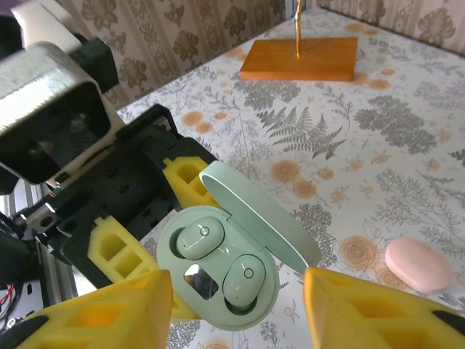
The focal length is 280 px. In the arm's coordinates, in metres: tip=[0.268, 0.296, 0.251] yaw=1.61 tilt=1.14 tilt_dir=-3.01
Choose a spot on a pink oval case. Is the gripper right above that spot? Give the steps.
Pink oval case: at (418, 263)
Where the gripper would land: (251, 306)
Gap right in the image ≈ 0.144 m
Gap up in the image ≈ 0.075 m
Image right, in the arm's axes = (cos(yaw), sin(yaw)) = (cos(1.61), sin(1.61)) = (-0.039, 0.999)
Image up, in the arm's axes = (-sin(yaw), cos(yaw)) = (-0.999, -0.039)
Move = gap right × image right + gap up × image up = 0.144 × (-0.039, 0.999) + 0.075 × (-0.999, -0.039) = (-0.081, 0.141) m
New position = tip + move = (0.268, 0.296) + (-0.081, 0.141) = (0.187, 0.437) m
Distance to move = √((-0.081)² + 0.141²) = 0.163 m
Lined up (within 0.02 m)? 0.163 ≥ 0.02, so no
